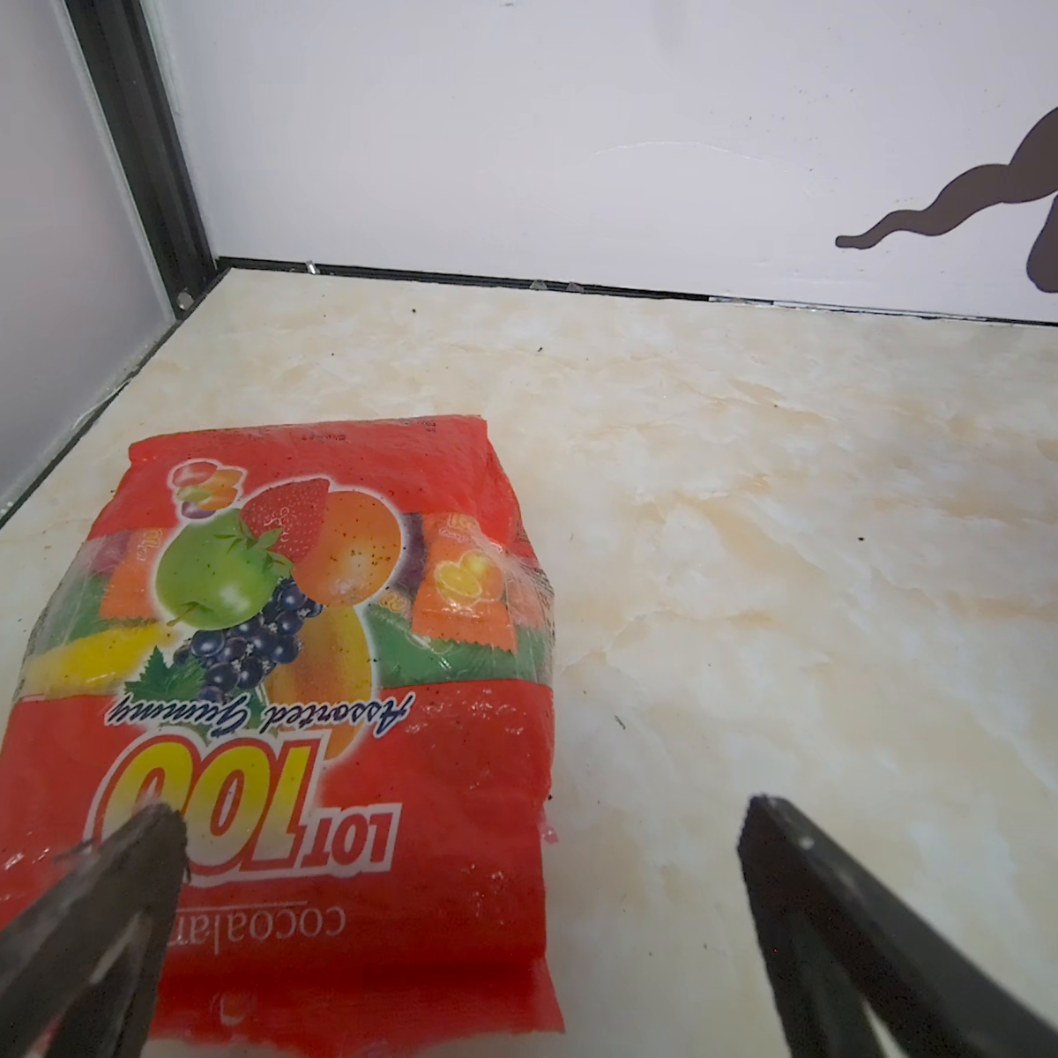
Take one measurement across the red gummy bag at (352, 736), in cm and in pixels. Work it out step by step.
Actual size ≈ 13.5 cm
Edge pixels: (1, 745), (552, 732)
Size in pixels = √((552 - 1)² + (745 - 732)²) = 551 px
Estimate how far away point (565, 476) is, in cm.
27.6
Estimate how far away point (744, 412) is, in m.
0.307
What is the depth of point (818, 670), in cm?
20.7
